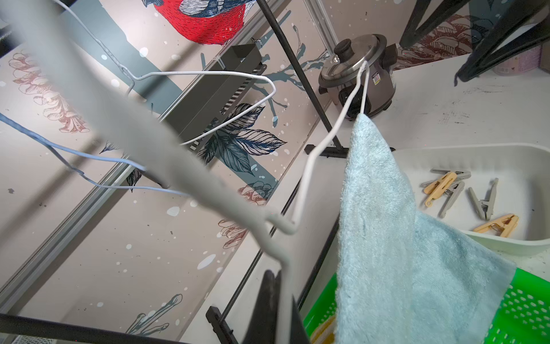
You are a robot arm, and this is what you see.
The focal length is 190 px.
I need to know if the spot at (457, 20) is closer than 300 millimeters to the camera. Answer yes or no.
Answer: no
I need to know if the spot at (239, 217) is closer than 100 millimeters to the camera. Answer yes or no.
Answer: yes
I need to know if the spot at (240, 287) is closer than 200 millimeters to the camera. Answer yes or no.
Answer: no
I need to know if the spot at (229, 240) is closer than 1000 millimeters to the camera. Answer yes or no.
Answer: yes
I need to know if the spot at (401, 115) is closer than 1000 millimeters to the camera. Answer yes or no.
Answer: yes
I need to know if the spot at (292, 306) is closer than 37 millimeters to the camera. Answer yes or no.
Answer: no
